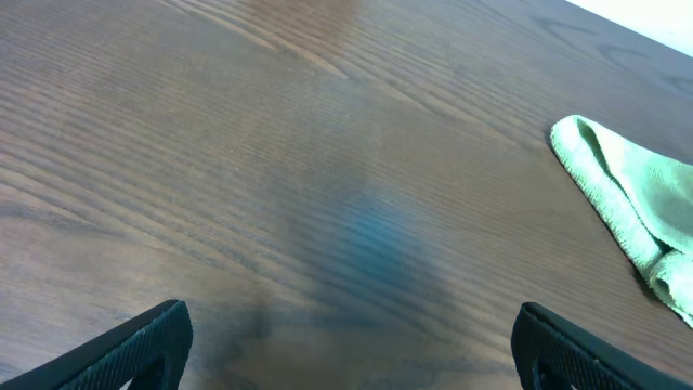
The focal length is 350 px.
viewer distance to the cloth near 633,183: 30 cm.
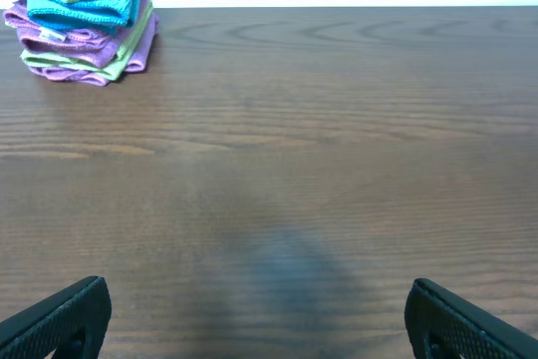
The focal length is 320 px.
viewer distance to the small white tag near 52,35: 32 cm.
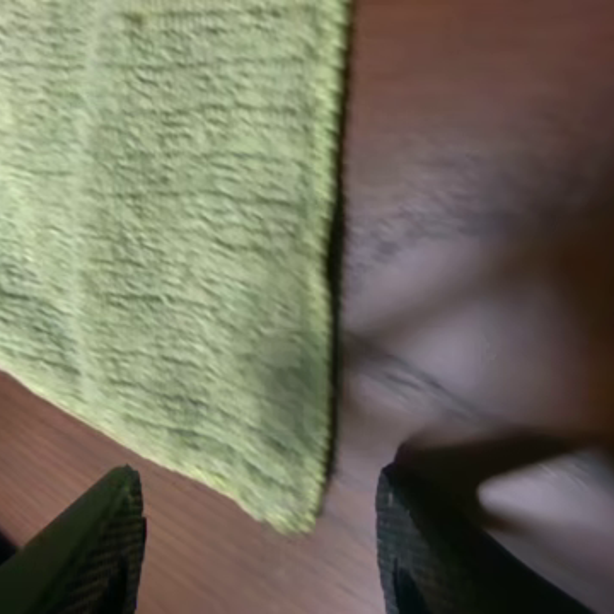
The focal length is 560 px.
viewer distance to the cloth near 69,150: 12 cm.
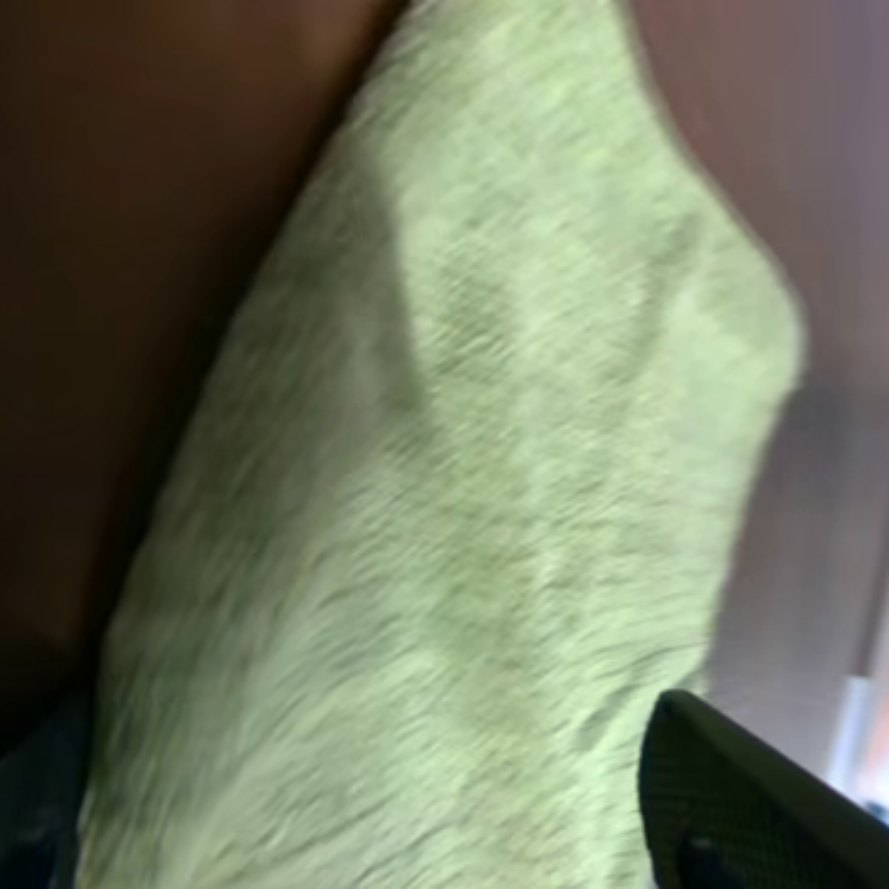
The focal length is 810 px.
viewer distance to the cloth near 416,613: 15 cm.
